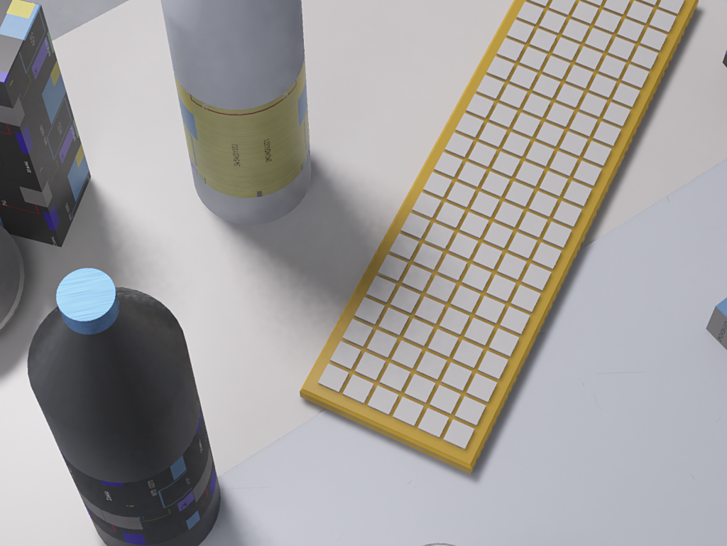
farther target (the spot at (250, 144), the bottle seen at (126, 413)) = The spot at (250, 144)
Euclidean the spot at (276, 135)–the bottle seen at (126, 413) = 29.5 cm
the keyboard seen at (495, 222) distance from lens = 119.4 cm
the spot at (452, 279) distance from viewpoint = 117.1 cm
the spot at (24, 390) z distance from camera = 114.9 cm
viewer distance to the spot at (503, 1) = 130.1 cm
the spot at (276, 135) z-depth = 111.3 cm
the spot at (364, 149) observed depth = 123.9 cm
